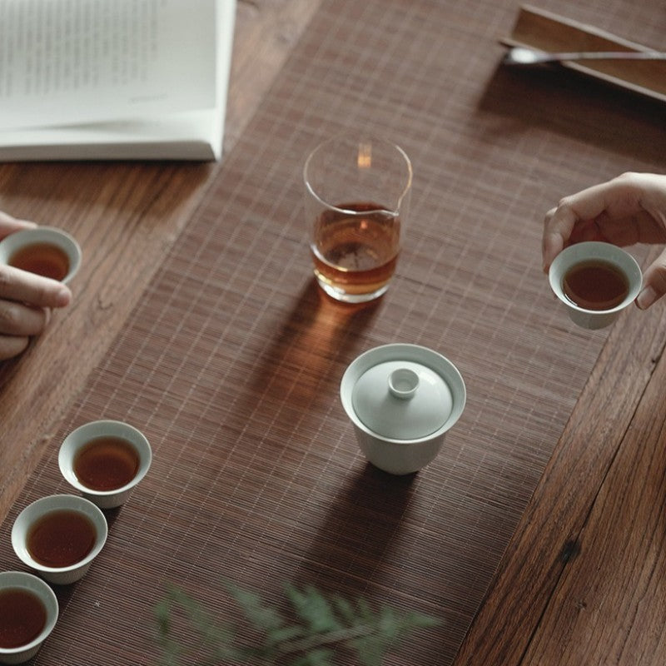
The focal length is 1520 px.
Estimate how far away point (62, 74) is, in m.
1.439
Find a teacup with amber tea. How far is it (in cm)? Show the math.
Location: (59, 537)
Edge pixels: (14, 550), (106, 523)
Apparent size = √((106 − 14)² + (550 − 523)²) = 96 px
Actual size ≈ 7.1 cm
Depth = focal length × actual size ÷ apparent size = 1520 × 7.1 ÷ 96 = 112.4 cm
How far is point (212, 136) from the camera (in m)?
1.395
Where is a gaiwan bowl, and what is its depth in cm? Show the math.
Location: (401, 404)
Edge pixels: (398, 474), (405, 344)
Apparent size = √((405 − 398)² + (474 − 344)²) = 130 px
Actual size ≈ 9.7 cm
Depth = focal length × actual size ÷ apparent size = 1520 × 9.7 ÷ 130 = 113.4 cm
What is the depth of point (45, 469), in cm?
120.7
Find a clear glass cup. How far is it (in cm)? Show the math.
Location: (356, 214)
Edge pixels: (353, 302), (360, 136)
Apparent size = √((360 − 353)² + (302 − 136)²) = 166 px
Actual size ≈ 14.0 cm
Depth = focal length × actual size ÷ apparent size = 1520 × 14.0 ÷ 166 = 128.2 cm
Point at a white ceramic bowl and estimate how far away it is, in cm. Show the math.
Location: (403, 445)
Edge pixels: (396, 474), (410, 345)
Apparent size = √((410 − 396)² + (474 − 345)²) = 130 px
Actual size ≈ 9.7 cm
Depth = focal length × actual size ÷ apparent size = 1520 × 9.7 ÷ 130 = 113.4 cm
